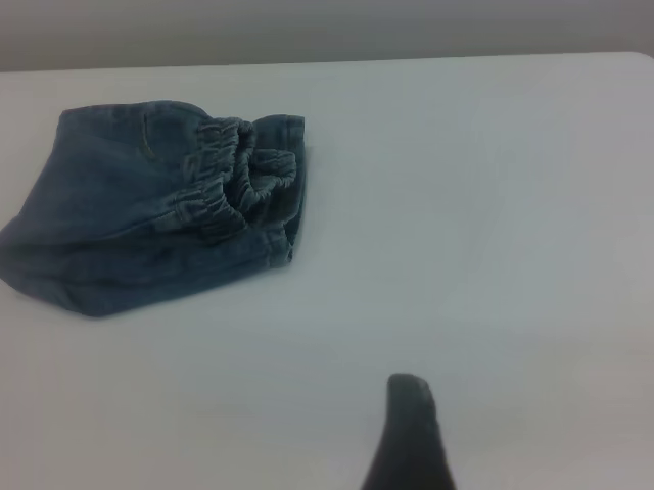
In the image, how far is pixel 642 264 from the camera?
1.655 ft

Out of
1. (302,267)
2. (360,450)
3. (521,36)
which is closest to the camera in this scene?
(360,450)

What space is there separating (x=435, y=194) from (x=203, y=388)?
27.3 centimetres

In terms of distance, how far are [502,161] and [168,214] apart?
315 mm

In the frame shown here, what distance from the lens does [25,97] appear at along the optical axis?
76.0cm

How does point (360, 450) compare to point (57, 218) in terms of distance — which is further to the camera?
point (57, 218)

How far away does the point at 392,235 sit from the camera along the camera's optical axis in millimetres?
553

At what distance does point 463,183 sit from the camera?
58.4 cm

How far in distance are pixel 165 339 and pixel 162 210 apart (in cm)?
11.0

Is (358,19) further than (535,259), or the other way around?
(358,19)

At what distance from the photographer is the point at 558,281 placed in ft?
1.650

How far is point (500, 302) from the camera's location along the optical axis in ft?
1.626

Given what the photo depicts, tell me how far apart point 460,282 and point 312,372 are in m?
0.144

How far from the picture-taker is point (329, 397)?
458 millimetres

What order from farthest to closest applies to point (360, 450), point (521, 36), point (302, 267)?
point (521, 36)
point (302, 267)
point (360, 450)

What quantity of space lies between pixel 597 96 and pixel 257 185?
0.365 metres

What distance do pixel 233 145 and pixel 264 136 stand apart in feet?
0.179

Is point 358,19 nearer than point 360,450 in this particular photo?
No

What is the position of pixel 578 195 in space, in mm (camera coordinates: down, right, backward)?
(-49, 229, -558)

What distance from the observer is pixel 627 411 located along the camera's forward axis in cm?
43.0

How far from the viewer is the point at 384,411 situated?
44.7 centimetres

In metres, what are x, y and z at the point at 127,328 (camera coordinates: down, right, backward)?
(0.064, -0.160, -0.514)

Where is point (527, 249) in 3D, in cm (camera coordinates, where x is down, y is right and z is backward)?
(-0.1, 17.4, -52.7)
